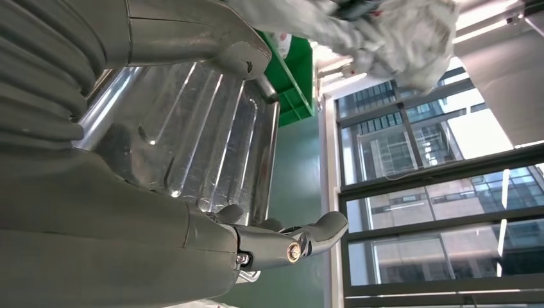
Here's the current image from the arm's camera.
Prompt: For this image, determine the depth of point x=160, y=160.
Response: 227 mm

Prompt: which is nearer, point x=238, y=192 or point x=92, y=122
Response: point x=92, y=122

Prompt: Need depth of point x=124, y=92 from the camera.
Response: 213 mm

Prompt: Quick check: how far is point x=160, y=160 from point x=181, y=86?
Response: 85 mm

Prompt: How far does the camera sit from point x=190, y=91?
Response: 283 mm

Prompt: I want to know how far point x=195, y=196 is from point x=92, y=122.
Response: 101 mm

